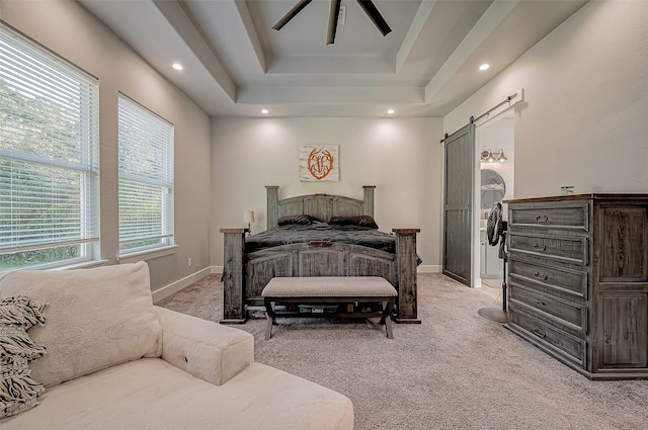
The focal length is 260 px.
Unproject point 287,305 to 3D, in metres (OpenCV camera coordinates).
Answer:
(-0.34, 0.82, 2.36)

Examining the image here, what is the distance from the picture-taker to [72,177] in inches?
85.8

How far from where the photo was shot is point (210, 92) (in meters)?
3.79

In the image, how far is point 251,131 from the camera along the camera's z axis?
4801 mm

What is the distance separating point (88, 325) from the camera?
1.00m

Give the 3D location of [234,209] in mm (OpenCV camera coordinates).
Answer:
(-1674, -95, 4824)

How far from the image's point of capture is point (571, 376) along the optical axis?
1747 mm

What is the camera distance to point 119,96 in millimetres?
2670

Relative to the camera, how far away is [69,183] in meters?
2.16

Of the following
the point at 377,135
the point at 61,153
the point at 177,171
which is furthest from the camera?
the point at 377,135

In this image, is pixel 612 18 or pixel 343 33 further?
pixel 343 33

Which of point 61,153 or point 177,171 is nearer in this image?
point 61,153

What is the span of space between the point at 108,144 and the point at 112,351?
228cm

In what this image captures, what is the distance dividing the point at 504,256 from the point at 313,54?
362 centimetres

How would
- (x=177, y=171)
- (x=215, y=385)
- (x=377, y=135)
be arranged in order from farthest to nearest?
(x=377, y=135)
(x=177, y=171)
(x=215, y=385)

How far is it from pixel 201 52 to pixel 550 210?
3834 millimetres

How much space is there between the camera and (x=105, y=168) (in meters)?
2.45

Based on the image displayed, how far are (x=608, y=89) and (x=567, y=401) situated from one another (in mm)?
2323

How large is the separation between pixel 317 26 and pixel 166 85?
211 cm

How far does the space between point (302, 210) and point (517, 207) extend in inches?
125

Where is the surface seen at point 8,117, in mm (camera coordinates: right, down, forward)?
(-2101, -648, 1721)

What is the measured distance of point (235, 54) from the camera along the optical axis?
10.9ft

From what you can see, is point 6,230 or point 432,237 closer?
point 6,230
